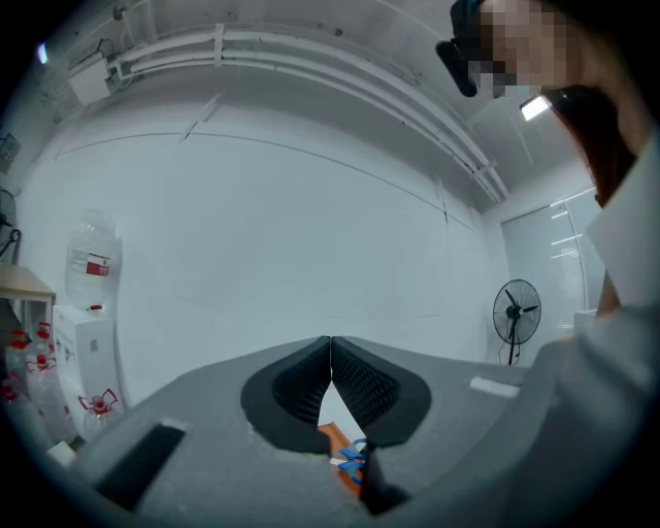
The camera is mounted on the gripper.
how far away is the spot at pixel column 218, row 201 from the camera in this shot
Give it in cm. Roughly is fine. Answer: 76 cm
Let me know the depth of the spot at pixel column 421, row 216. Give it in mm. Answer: 1381 mm
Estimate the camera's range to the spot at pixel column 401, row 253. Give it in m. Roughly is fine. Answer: 1.17 m
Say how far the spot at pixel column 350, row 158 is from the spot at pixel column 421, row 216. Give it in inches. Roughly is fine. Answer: 34 in
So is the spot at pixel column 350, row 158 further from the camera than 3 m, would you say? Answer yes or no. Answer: No
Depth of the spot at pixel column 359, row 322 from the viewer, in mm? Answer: 923 mm
